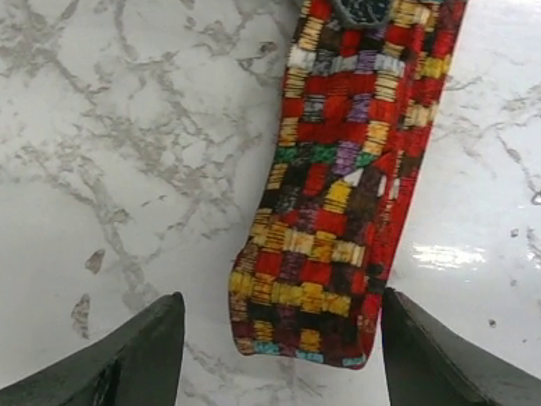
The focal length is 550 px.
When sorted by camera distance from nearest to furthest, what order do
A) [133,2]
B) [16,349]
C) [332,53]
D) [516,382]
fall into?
[516,382], [332,53], [133,2], [16,349]

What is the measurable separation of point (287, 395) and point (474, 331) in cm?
6.8

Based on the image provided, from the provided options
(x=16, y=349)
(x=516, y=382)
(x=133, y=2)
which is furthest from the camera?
(x=16, y=349)

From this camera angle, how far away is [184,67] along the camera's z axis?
0.177m

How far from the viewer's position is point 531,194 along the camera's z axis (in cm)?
17.0

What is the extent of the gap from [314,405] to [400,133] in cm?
9.9

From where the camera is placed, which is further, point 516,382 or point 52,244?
point 52,244

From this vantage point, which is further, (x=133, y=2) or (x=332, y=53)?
(x=133, y=2)

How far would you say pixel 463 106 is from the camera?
6.66 inches

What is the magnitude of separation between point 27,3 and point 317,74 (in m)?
0.097

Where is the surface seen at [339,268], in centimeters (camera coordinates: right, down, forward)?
(1.8, 1.7, 14.1)

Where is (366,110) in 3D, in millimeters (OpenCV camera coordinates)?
(25, -24, 146)

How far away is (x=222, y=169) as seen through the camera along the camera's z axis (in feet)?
0.590

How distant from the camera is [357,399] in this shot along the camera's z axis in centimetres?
18.5

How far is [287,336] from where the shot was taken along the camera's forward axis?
0.488 feet

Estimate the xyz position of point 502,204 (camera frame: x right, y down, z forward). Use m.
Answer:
(0.074, 0.000, 0.172)

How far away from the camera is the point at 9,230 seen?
0.625 ft

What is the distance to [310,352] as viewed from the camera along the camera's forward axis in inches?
5.87

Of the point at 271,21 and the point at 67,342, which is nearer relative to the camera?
the point at 271,21

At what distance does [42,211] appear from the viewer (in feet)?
0.617

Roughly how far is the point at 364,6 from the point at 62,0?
9.6 centimetres

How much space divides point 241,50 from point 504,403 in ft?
0.434

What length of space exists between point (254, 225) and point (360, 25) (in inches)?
2.42
